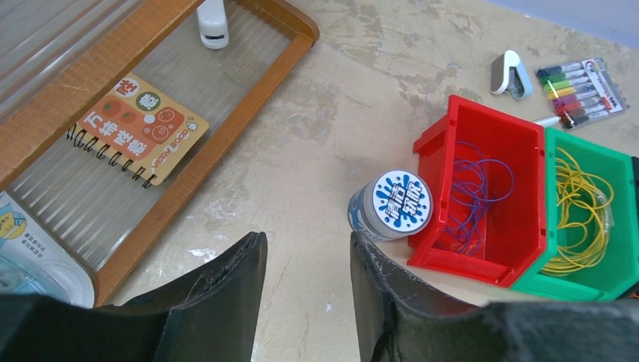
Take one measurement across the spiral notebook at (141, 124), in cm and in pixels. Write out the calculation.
True span: about 8.4 cm
Edge pixels: (114, 166), (162, 93)
Apparent span = sqrt((162 - 114)^2 + (166 - 93)^2) = 87 px
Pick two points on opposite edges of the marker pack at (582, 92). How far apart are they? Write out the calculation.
True span: about 9.8 cm
Edge pixels: (568, 63), (597, 120)
Apparent span = sqrt((597 - 568)^2 + (120 - 63)^2) = 64 px
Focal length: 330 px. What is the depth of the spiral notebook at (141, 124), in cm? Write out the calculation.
Distance = focal length * true span / apparent span = 330 * 8.4 / 87 = 31.9 cm
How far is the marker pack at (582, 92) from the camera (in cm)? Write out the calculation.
Distance = focal length * true span / apparent span = 330 * 9.8 / 64 = 50.5 cm
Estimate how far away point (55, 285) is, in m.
0.260
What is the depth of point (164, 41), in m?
0.360
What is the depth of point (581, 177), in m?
0.387
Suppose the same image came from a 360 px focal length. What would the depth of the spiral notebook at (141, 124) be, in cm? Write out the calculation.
Distance = focal length * true span / apparent span = 360 * 8.4 / 87 = 34.8 cm
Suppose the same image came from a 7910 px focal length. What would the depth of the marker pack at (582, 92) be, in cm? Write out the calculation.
Distance = focal length * true span / apparent span = 7910 * 9.8 / 64 = 1211.2 cm
